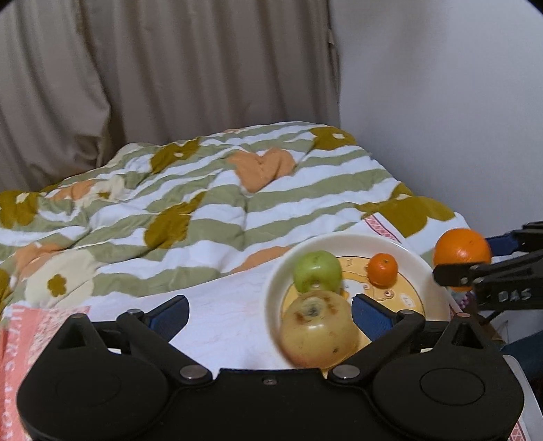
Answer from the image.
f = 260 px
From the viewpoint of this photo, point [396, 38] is 26.6 in away.
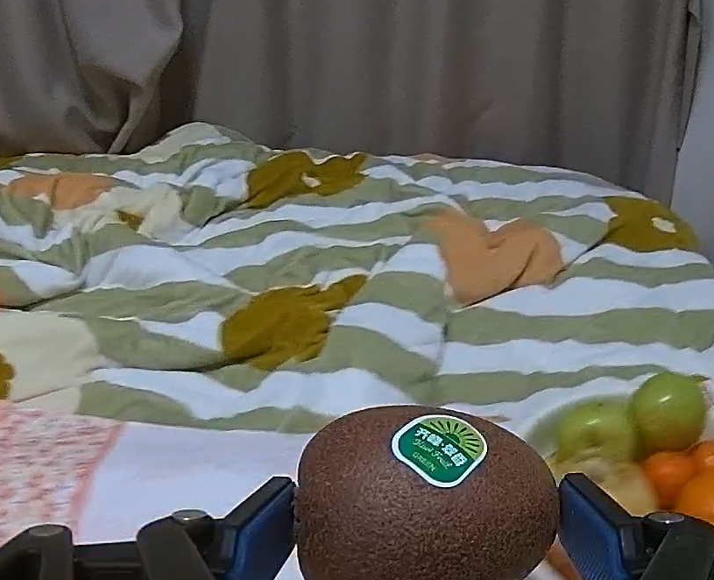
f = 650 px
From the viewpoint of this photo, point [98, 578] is 3.6 in away.
